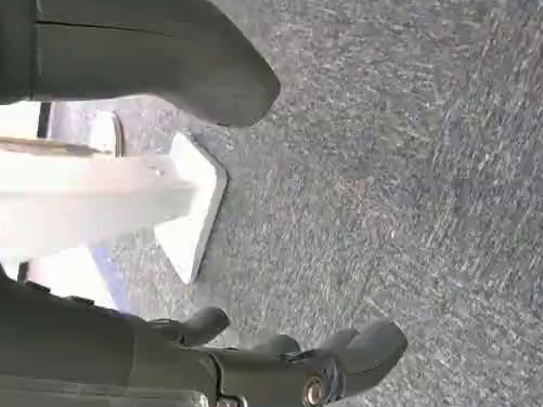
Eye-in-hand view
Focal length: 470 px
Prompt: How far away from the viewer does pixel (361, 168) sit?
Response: 0.684 m.

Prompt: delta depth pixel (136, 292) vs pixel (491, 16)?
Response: 0.753 m.

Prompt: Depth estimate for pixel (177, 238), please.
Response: 1.079 m.

